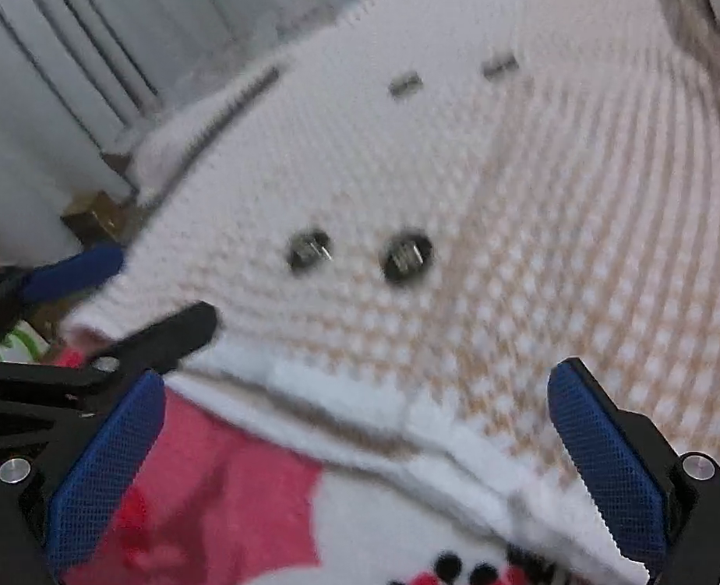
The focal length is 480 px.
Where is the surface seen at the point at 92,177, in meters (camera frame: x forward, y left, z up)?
(1.716, 1.126, 0.455)

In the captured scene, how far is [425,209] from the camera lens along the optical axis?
24.2 cm

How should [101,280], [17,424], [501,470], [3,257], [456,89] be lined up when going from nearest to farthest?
[17,424], [501,470], [101,280], [456,89], [3,257]

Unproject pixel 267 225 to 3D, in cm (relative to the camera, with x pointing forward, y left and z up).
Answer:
(31.0, 6.2, 4.4)

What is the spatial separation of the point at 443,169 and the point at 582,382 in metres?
0.183

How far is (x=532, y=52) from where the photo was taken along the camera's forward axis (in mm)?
302

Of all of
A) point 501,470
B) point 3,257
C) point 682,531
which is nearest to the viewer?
point 682,531

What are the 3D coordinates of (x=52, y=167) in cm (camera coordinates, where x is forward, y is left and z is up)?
(159.1, 126.1, 47.7)

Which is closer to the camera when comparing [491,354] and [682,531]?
[682,531]

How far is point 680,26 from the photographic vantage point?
27.1 centimetres

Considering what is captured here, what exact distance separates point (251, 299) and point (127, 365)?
13.5cm

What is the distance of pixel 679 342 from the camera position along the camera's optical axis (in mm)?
159

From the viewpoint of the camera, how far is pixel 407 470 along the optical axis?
18.4cm

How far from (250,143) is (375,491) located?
1.026ft

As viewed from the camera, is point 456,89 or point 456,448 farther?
point 456,89

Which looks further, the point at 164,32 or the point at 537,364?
the point at 164,32

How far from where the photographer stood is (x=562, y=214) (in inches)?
8.36

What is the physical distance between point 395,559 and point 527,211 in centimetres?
17.2

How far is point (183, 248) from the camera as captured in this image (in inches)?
13.16

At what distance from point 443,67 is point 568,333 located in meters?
0.252

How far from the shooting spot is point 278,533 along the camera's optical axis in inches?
7.67

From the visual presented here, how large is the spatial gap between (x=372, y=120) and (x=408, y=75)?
0.215 feet

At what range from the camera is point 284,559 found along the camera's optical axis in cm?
18.5
